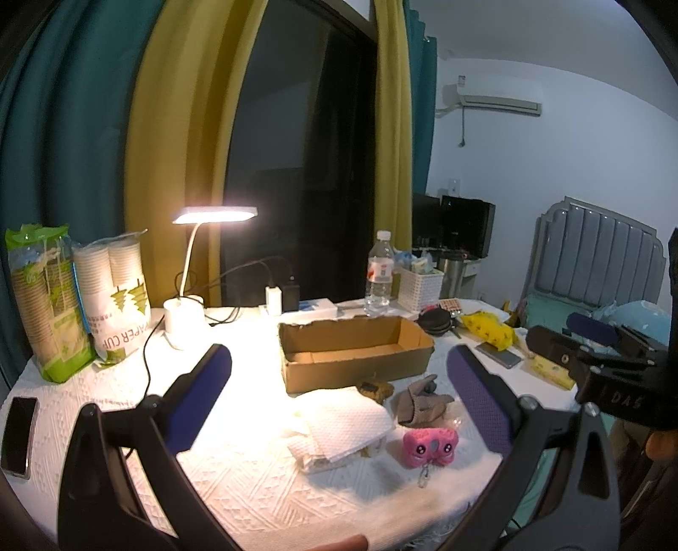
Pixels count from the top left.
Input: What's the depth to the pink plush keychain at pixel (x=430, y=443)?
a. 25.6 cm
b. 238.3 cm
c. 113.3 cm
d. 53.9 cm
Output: a
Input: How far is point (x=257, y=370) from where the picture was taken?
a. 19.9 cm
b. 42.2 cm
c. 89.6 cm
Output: b
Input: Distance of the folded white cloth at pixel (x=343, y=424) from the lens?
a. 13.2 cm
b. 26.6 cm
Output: b
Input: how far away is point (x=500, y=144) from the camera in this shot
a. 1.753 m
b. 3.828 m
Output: a
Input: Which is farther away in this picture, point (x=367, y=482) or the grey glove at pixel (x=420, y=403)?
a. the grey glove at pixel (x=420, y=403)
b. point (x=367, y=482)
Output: a
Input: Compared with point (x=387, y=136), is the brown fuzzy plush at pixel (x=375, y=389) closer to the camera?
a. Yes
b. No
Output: a
